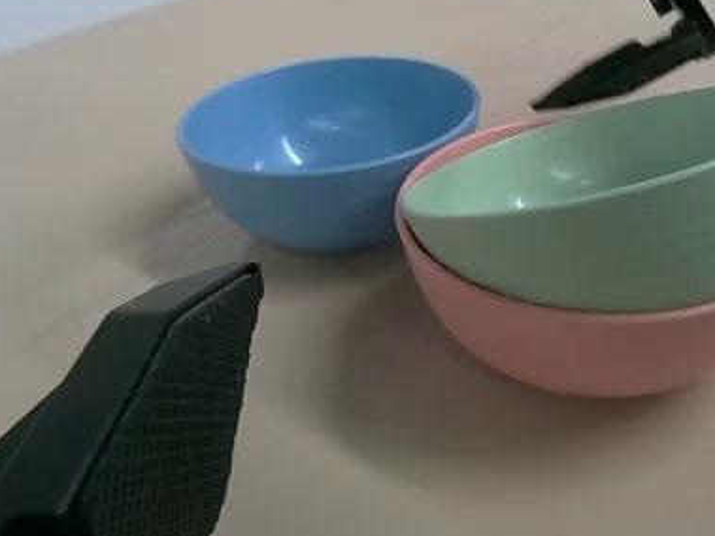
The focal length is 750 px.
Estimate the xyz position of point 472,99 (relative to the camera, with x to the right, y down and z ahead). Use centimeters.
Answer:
(5.3, -7.8, 33.4)

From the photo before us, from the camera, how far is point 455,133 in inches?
12.15

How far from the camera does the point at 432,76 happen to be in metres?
0.369

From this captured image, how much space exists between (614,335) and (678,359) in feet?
0.078

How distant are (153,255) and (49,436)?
0.305 m

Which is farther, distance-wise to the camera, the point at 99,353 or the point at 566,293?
the point at 566,293

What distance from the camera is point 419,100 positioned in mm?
376

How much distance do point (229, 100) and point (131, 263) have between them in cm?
9.6

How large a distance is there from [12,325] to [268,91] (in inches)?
6.61

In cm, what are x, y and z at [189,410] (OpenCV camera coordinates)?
(-1.7, 1.4, 7.9)

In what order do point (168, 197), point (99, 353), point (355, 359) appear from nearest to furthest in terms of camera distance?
1. point (99, 353)
2. point (355, 359)
3. point (168, 197)

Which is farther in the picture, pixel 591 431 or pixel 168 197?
pixel 168 197

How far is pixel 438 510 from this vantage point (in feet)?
0.713

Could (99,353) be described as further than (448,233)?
No

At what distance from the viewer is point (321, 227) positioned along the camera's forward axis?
0.314m

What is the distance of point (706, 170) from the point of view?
17.6 cm

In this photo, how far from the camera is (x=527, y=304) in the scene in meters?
0.212

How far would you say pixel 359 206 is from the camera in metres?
0.305

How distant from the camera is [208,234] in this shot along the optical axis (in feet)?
1.216

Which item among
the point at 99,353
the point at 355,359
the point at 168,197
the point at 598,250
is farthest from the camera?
the point at 168,197

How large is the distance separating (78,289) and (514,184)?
0.649 feet

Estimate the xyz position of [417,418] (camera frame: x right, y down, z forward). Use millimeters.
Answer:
(20, 49, 247)

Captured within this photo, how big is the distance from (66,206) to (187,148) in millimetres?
119
